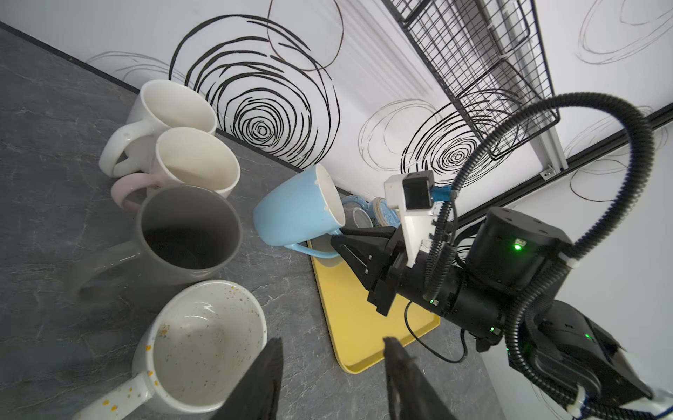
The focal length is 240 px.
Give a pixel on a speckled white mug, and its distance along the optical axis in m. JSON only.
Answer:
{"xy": [203, 346], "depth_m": 0.258}

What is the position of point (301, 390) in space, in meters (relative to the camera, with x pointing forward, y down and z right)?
(0.308, 0.217, -0.042)

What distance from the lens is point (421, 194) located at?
0.231 m

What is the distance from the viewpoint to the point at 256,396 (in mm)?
65

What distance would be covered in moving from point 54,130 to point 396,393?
1.333ft

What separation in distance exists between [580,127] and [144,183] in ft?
2.992

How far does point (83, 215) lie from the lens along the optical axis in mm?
244

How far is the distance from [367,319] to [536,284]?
303mm

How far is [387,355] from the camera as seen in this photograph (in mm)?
86

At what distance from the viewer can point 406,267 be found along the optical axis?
25.9cm

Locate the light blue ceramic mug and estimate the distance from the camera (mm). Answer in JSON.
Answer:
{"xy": [294, 215], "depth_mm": 275}

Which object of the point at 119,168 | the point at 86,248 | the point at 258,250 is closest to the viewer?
the point at 86,248

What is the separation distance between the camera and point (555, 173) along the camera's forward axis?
0.701m

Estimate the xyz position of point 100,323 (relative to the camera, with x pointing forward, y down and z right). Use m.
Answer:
(0.216, 0.094, -0.215)

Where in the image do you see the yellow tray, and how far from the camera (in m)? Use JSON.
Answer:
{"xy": [356, 320], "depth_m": 0.427}

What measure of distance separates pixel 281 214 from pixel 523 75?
0.495 meters

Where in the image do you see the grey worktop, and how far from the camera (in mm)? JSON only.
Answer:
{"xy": [54, 110], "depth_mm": 271}

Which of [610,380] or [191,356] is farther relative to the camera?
[191,356]

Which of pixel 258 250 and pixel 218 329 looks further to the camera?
pixel 258 250

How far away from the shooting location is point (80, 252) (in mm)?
230

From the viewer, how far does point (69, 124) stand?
27.4cm
